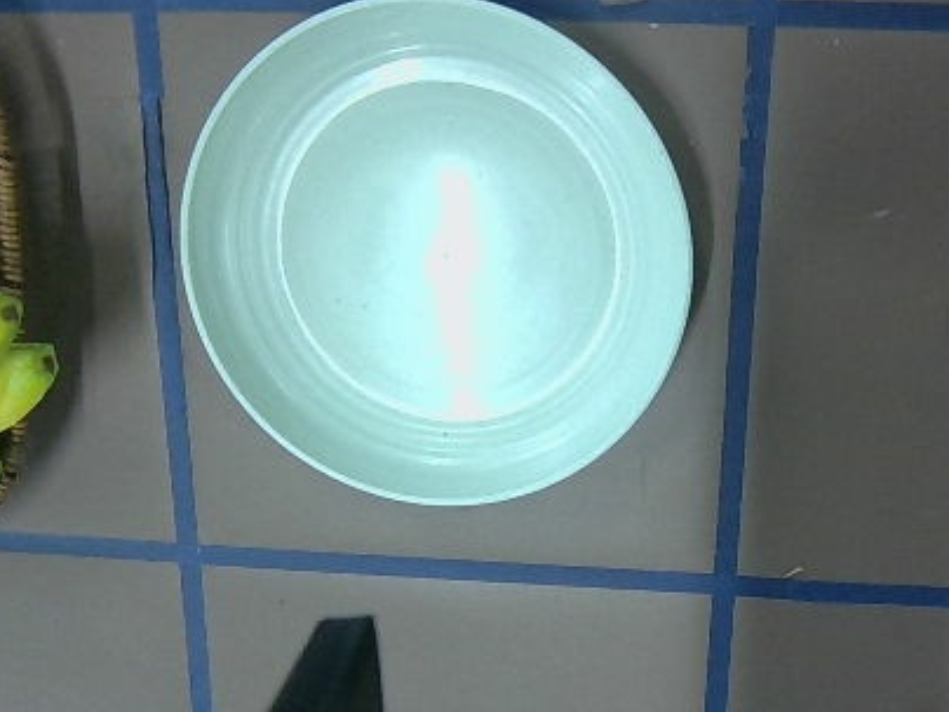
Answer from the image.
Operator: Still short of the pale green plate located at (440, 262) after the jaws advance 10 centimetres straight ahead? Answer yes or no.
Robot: yes
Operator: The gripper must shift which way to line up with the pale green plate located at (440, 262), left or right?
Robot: I'd say left.
